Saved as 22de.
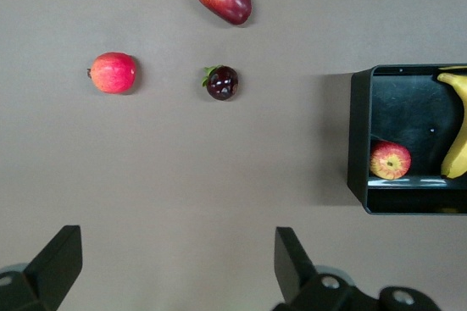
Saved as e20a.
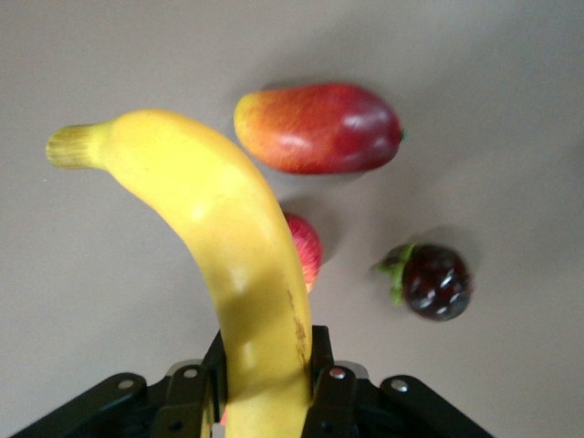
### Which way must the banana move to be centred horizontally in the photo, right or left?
Right.

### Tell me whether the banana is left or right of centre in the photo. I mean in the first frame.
Right.

